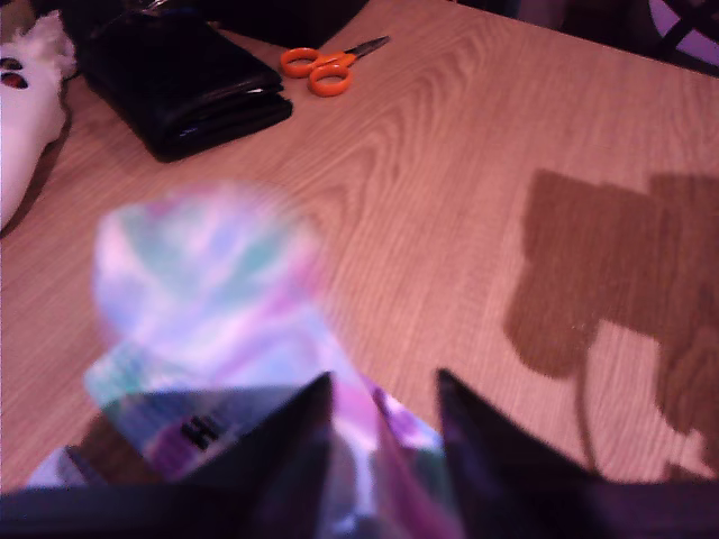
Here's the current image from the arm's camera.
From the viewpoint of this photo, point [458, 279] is 25.0 cm away.
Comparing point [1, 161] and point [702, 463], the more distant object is point [1, 161].
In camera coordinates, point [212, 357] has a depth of 20.1 cm.
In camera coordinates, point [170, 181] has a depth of 27.7 cm.
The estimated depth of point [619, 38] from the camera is 117.8 cm.
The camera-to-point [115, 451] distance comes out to 18.6 cm.
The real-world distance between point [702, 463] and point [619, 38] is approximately 124.2 cm.
